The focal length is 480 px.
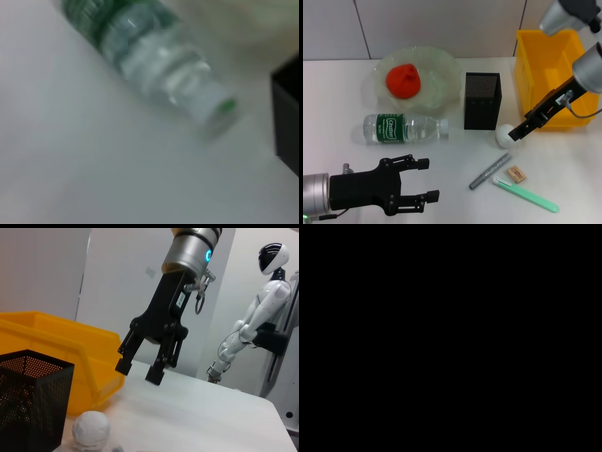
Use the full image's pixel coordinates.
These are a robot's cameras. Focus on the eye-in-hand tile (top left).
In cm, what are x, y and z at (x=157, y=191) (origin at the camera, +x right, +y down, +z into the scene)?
(0.6, 5.5, 33.1)

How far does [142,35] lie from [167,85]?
0.038m

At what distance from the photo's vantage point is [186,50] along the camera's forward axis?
12.66 inches

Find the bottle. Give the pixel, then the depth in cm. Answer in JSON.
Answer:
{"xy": [139, 56], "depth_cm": 32.9}

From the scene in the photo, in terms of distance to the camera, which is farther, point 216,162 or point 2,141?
point 2,141

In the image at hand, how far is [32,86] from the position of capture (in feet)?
1.317

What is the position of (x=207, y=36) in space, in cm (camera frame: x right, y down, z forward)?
(4.6, -6.0, 37.7)

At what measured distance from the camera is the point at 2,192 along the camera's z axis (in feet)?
1.194

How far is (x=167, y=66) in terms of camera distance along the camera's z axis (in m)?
0.323

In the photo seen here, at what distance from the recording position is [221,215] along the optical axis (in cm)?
31.1

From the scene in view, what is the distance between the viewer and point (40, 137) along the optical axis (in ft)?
1.236

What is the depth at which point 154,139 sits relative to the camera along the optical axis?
0.349m

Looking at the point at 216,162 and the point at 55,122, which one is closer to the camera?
the point at 216,162

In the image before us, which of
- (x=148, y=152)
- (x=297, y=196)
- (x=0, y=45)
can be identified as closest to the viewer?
(x=297, y=196)

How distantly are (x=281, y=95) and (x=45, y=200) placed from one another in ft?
0.655

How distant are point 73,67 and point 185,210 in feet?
0.509

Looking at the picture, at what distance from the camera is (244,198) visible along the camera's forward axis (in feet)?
1.023

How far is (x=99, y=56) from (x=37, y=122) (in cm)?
7.2
